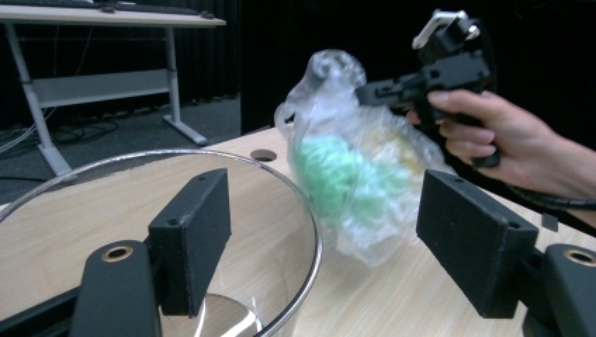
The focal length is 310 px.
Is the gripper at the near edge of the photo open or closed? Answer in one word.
Open
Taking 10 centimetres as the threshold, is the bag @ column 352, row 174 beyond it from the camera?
yes
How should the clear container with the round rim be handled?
Grip it gently by the rim and keep it upright so it doesn't tip or crack.
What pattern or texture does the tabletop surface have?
Light wood grain
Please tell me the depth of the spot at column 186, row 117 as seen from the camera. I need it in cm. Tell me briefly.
Somewhere near 241.5 centimetres.
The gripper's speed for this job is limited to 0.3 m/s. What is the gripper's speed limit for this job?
The gripper's speed limit is 0.3 m/s.
